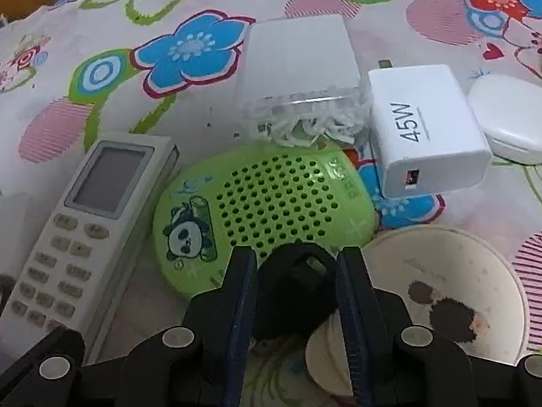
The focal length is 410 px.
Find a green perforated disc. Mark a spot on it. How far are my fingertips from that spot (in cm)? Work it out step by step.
Where the fingertips would meet: pixel (298, 270), depth ≈ 12.9 cm
Green perforated disc: pixel (262, 195), depth ≈ 16.9 cm
Ahead = object depth - fingertip depth = 16.9 - 12.9 = 4.0 cm
Right of the fingertips ≈ -1.4 cm
Down from the fingertips ≈ -2.1 cm
Straight-line distance = √(ahead² + right² + down²) = √(4.0² + (-1.4)² + (-2.1)²) = 4.7 cm
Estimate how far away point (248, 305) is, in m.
0.10
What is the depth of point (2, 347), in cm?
12.7
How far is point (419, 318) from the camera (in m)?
0.13
